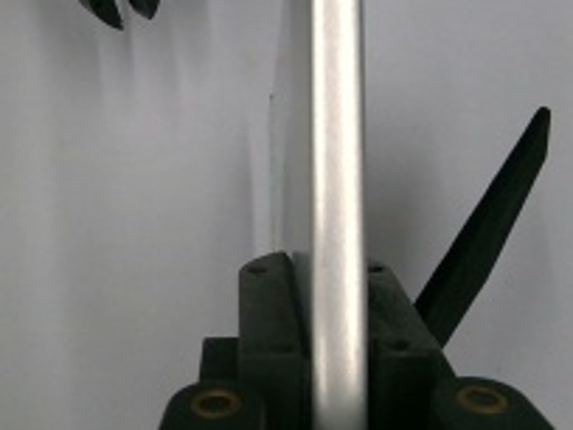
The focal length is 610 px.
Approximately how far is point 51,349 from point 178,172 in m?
0.092

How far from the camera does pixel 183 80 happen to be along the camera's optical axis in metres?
0.262

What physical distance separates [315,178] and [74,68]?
0.704 ft

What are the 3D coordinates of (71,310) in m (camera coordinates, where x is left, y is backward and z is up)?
(0.091, -0.252, -0.040)

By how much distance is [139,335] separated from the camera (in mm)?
252

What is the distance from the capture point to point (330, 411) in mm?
73

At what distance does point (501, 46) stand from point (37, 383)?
242 millimetres

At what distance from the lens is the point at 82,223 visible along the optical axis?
255 mm

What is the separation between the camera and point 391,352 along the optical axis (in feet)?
0.253

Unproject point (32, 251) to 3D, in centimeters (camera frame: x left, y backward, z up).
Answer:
(10.8, -25.3, -1.6)

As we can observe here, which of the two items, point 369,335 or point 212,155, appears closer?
point 369,335

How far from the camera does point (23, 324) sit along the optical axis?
0.251m

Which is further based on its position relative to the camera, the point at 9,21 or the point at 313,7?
the point at 9,21

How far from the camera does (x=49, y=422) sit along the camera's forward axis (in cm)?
24.7

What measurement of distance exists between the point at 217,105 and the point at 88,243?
80 mm

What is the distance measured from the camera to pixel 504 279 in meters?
0.258

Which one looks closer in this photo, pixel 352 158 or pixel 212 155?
pixel 352 158

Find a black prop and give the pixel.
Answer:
(484, 226)
